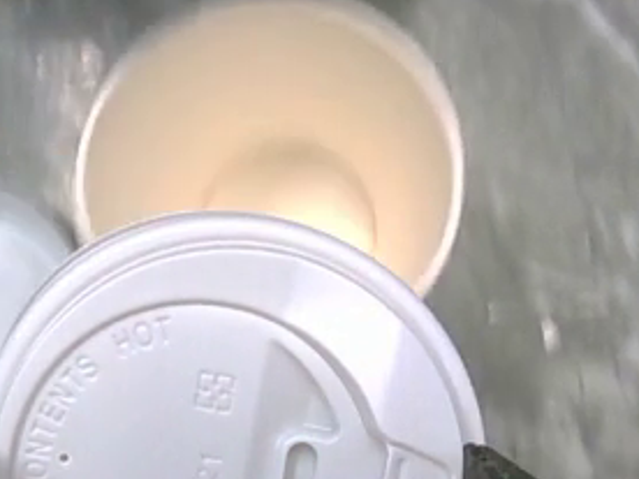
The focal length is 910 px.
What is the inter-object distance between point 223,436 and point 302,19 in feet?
0.364

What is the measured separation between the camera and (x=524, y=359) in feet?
1.033

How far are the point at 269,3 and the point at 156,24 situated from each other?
0.419ft

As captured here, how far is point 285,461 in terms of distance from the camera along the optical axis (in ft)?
0.456

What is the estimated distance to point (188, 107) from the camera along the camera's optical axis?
220 millimetres

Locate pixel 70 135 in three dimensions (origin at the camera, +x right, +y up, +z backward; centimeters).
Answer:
(-8.9, 3.7, -32.5)

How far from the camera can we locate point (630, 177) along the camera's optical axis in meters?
0.322

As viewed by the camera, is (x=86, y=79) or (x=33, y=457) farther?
(x=86, y=79)

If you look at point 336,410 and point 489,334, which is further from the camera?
point 489,334

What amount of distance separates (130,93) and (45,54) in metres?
0.131

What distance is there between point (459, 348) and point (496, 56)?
0.101m

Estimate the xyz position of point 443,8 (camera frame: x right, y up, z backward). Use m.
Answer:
(0.042, 0.079, -0.329)

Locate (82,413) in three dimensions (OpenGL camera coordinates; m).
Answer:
(-0.036, -0.026, -0.135)

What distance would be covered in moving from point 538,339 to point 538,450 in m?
0.038

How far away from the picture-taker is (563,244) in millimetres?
319

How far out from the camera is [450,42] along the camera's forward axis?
327 mm

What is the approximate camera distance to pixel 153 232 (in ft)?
0.464

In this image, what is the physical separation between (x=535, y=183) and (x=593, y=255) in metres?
0.031

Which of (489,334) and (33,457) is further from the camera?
(489,334)

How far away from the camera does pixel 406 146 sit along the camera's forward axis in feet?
0.715

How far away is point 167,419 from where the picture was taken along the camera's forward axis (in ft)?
0.447
